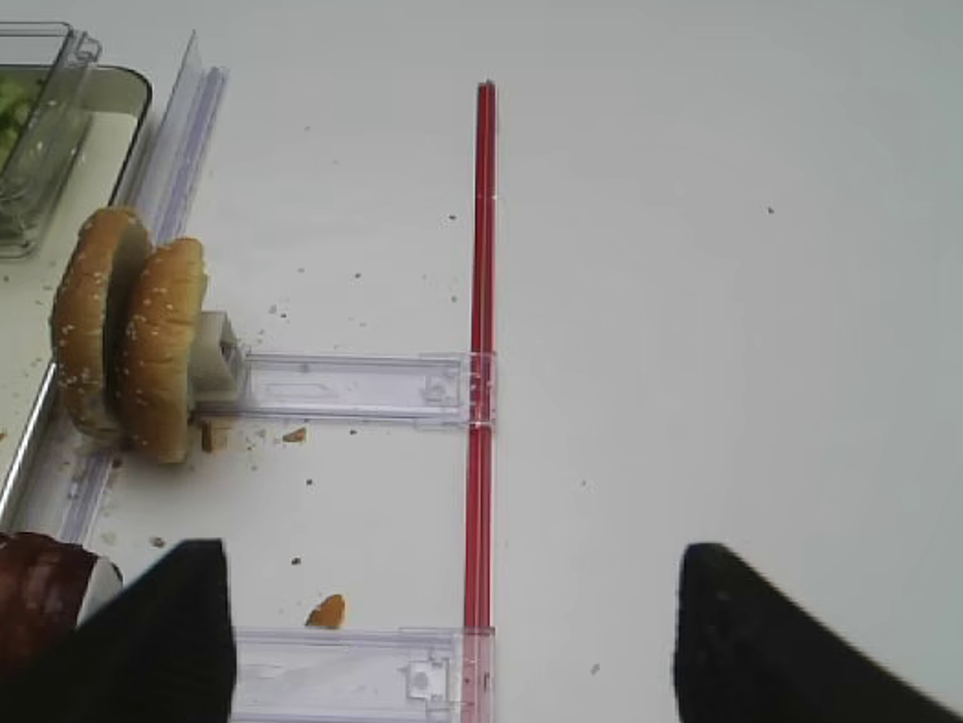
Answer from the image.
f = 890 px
- Does the patties appear on the right-hand side relative to the gripper?
- No.
- The patties — depth? Give it in cm.
- Around 28.4 centimeters.
